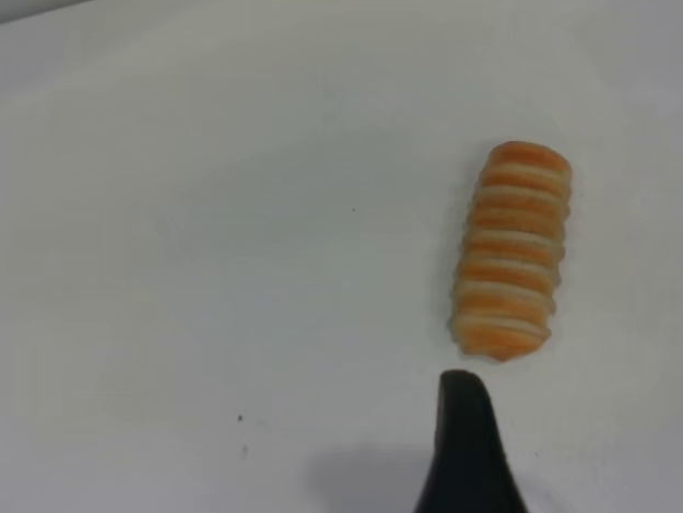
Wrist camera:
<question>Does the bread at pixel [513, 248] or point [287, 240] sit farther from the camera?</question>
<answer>Point [287, 240]</answer>
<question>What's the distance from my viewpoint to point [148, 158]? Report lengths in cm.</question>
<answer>52.2 cm</answer>
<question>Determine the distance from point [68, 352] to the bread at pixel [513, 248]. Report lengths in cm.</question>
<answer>31.3 cm</answer>
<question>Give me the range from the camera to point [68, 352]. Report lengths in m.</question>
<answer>0.475 m</answer>
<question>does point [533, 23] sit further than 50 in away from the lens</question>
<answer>No</answer>
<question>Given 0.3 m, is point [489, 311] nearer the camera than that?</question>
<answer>No</answer>
